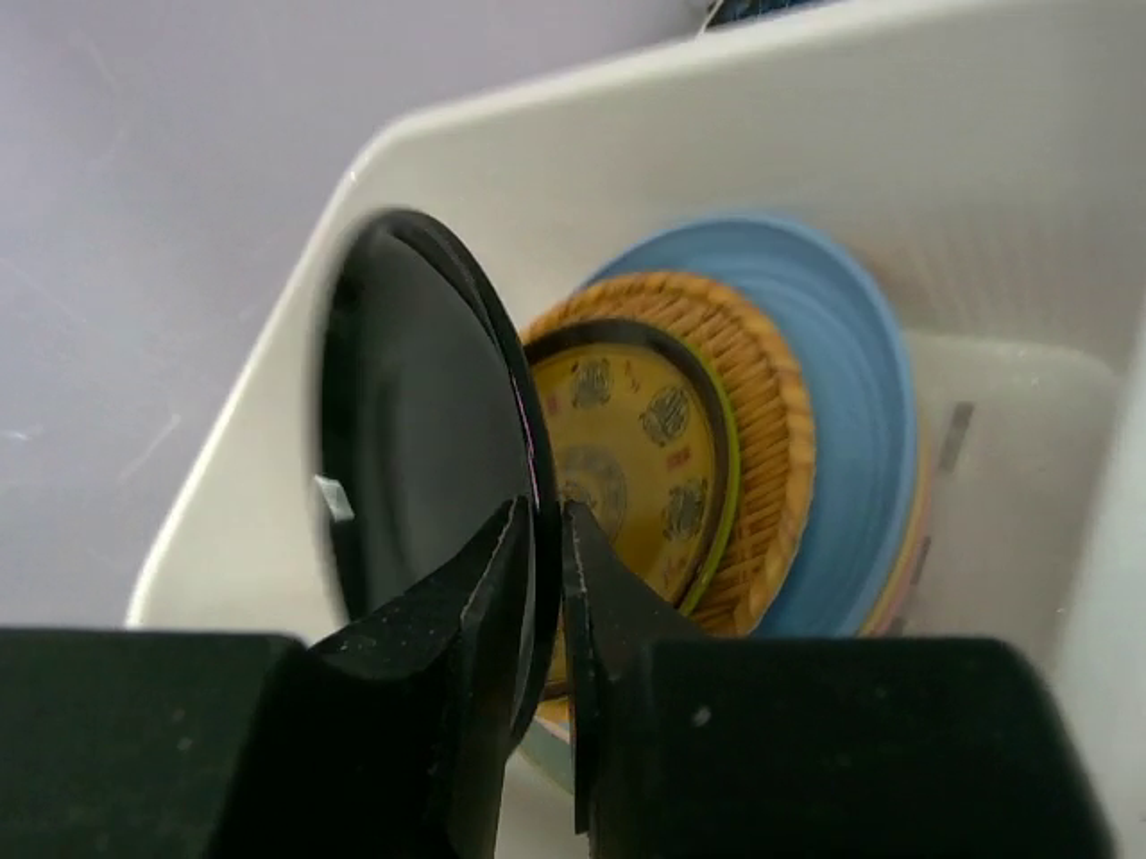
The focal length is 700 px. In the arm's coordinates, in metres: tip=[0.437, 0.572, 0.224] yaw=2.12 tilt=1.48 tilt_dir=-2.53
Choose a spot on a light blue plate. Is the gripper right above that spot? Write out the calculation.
Light blue plate: at (801, 278)
Where the gripper would land: (736, 625)
Offset right in the picture ~ 0.045 m
Offset up in the picture ~ 0.106 m
Picture right, in the arm's axes = (cos(yaw), sin(yaw)) = (cos(2.12), sin(2.12)) = (-0.522, 0.853)
Picture up, in the arm's axes = (-sin(yaw), cos(yaw)) = (-0.853, -0.522)
Move = offset right * picture right + offset up * picture up = 0.045 * (-0.522, 0.853) + 0.106 * (-0.853, -0.522) = (-0.114, -0.017) m
Goal = tip + move = (0.437, 0.572) + (-0.114, -0.017) = (0.323, 0.555) m
Length of the move = sqrt((-0.114)**2 + (-0.017)**2) = 0.115 m
Lined up (within 0.02 m)? 0.115 >= 0.02, so no
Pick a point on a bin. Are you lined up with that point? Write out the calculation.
Bin: at (960, 138)
Where the gripper would land: (736, 625)
Offset right in the picture ~ 0.101 m
Offset up in the picture ~ 0.109 m
Picture right, in the arm's axes = (cos(yaw), sin(yaw)) = (cos(2.12), sin(2.12)) = (-0.522, 0.853)
Picture up, in the arm's axes = (-sin(yaw), cos(yaw)) = (-0.853, -0.522)
Move = offset right * picture right + offset up * picture up = 0.101 * (-0.522, 0.853) + 0.109 * (-0.853, -0.522) = (-0.146, 0.029) m
Goal = tip + move = (0.437, 0.572) + (-0.146, 0.029) = (0.291, 0.601) m
Length of the move = sqrt((-0.146)**2 + 0.029**2) = 0.149 m
Lined up (within 0.02 m)? 0.149 >= 0.02, so no
